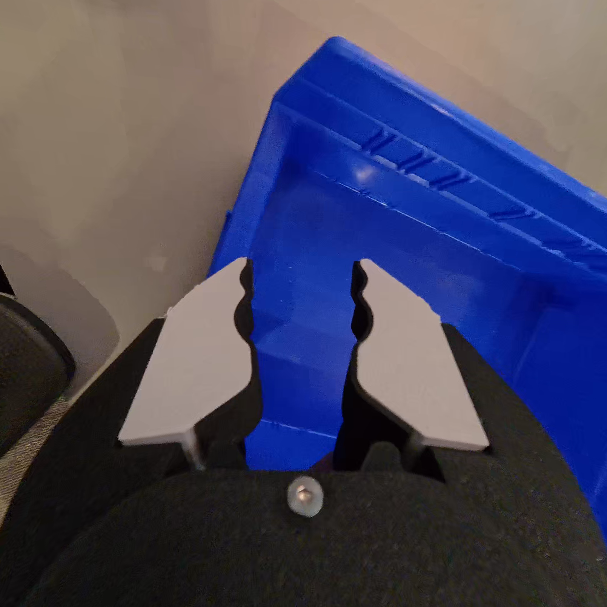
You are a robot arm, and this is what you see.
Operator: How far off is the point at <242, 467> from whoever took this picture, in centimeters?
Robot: Roughly 5.9 centimeters.
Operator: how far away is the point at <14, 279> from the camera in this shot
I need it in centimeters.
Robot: Depth: 18.2 centimeters.
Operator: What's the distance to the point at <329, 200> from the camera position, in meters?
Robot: It's 0.213 meters away.
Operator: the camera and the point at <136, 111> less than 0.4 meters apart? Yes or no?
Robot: yes
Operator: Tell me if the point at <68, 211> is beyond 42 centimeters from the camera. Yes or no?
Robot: no
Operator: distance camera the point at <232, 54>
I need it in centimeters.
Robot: Looks like 18.4 centimeters.
